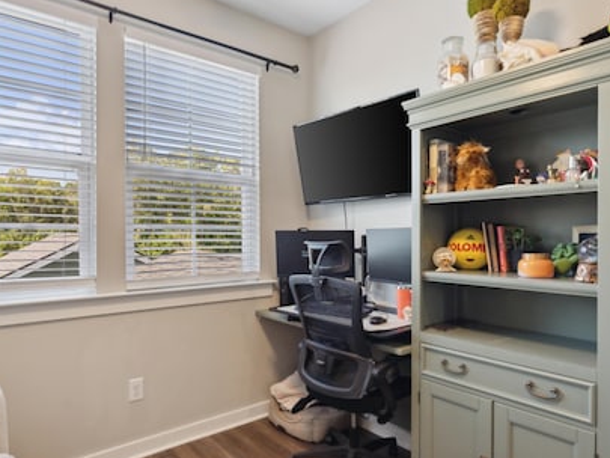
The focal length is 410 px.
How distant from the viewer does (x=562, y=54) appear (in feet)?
4.80

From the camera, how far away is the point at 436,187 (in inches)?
74.9

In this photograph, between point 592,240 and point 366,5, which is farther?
point 366,5

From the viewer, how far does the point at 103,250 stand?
2.24m

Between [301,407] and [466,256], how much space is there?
1234mm

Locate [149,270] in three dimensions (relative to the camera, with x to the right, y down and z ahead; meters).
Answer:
(-0.91, 0.24, 2.43)

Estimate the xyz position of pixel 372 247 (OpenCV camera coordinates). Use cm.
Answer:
(41, 11, 250)

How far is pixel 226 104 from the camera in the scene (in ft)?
9.12

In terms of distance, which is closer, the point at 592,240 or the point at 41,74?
the point at 592,240

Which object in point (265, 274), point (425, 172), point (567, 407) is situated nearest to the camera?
point (567, 407)

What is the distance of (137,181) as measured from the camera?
240 cm

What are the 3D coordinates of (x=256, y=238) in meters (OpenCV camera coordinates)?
(-0.34, 0.07, 2.87)

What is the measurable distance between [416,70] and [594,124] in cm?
101

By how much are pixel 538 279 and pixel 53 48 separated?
98.5 inches

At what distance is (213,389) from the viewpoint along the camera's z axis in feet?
8.60

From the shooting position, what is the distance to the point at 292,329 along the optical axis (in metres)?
3.03

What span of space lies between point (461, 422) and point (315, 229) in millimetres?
1583

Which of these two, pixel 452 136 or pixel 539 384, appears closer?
pixel 539 384

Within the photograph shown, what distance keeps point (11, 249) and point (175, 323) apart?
93 centimetres

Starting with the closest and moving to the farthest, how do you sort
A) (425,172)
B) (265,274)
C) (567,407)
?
(567,407) < (425,172) < (265,274)

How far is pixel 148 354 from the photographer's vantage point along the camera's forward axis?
2.37m

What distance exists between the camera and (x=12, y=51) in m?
2.01

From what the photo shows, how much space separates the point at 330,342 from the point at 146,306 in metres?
1.08
